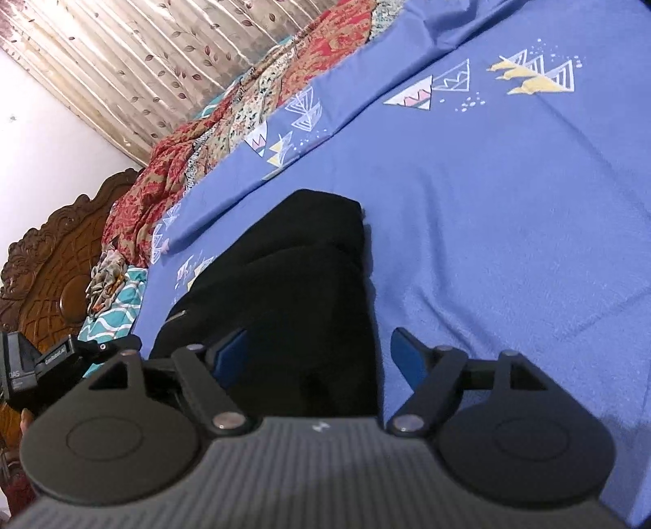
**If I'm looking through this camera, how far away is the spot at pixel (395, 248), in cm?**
From the viewpoint of this photo, the spot at pixel (395, 248) is 22.4cm away.

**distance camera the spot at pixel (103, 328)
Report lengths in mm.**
Measured from the camera, the spot at pixel (103, 328) is 743mm away.

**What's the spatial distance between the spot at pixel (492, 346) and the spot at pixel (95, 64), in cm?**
Measured point to point, the spot at pixel (492, 346) and the spot at pixel (95, 64) are 184.7cm apart.

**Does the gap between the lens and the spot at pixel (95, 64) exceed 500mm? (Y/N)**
Y.

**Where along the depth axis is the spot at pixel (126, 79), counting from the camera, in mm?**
The spot at pixel (126, 79) has a depth from the camera of 1097mm.

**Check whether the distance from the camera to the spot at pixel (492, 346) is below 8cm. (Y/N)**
N.

